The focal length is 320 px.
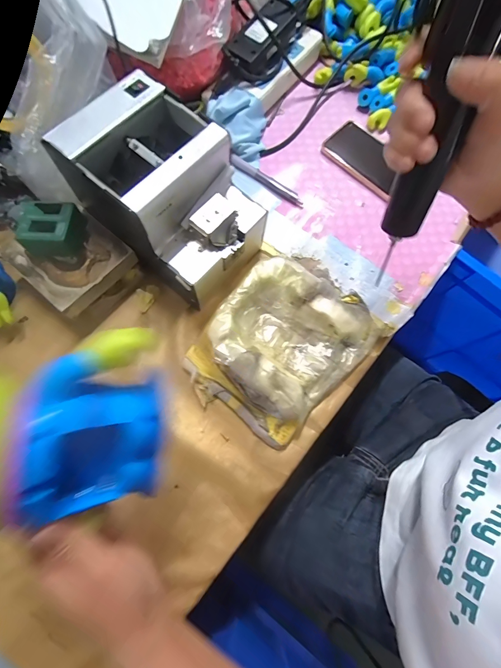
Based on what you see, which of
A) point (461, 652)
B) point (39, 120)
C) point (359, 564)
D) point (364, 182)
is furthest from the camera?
point (364, 182)

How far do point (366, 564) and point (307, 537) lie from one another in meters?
0.070

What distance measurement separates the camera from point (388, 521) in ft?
1.202

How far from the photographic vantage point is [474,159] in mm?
242

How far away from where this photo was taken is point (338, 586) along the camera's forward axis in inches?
15.12

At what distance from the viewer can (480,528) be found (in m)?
0.213

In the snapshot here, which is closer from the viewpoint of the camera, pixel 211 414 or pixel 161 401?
pixel 161 401

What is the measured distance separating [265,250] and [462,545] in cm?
36.2

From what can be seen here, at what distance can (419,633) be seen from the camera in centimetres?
21.6

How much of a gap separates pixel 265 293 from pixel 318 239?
0.130 meters

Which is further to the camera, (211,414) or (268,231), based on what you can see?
(268,231)

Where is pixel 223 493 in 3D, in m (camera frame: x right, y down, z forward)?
(-0.029, 0.173, 0.345)

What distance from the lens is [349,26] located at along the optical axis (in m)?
0.556

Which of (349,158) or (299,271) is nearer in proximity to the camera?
(299,271)

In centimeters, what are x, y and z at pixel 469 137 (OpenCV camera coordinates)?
(15.5, -13.9, 22.5)

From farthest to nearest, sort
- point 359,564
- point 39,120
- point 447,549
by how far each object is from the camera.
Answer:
point 359,564
point 39,120
point 447,549

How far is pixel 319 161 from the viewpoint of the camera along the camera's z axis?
19.30 inches

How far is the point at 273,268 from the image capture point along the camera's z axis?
371 millimetres

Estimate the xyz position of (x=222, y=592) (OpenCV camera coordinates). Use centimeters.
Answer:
(-4.7, 44.5, 54.6)

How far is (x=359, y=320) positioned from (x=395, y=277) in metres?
0.108

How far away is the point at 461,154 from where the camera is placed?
239 millimetres

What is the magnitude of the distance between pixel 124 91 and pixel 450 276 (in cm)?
52.2

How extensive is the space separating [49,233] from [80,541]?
0.284 m
